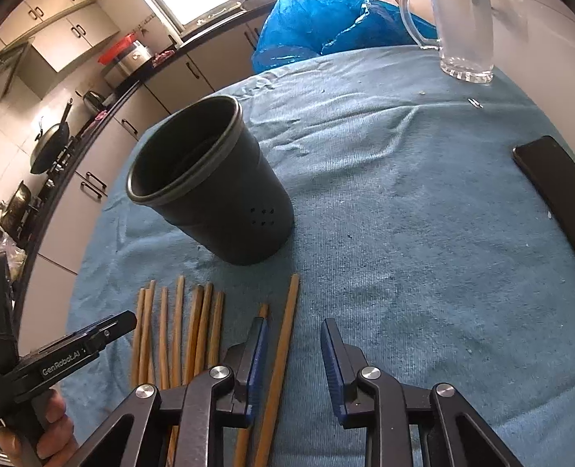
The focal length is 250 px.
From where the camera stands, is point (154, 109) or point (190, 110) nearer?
point (190, 110)

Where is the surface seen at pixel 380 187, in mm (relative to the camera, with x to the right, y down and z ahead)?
(71, -37, 181)

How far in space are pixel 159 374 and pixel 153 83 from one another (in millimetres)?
1608

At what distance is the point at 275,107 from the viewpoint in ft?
0.97

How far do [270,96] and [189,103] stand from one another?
4.377 ft

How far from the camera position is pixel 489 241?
12.8 centimetres

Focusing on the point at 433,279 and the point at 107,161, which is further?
the point at 107,161

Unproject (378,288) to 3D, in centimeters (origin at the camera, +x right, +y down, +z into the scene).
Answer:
(5.7, 3.3, 14.5)

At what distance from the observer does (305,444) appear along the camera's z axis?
10.9cm

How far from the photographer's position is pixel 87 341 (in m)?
0.12

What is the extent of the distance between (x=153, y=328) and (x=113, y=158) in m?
1.18

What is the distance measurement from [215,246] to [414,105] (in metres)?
0.23

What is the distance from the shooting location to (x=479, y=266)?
124 millimetres

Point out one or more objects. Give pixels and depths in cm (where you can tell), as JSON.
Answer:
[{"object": "wooden chopsticks", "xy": [179, 324], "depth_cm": 18.3}, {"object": "black phone", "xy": [573, 219]}, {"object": "glass mug", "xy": [463, 28]}, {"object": "upright dark utensil holder", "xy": [215, 190], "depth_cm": 12.0}]

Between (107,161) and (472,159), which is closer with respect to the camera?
(472,159)

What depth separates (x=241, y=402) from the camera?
6.2 centimetres

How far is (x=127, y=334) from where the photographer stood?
0.20 meters

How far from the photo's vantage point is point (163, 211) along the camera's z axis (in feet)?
0.41
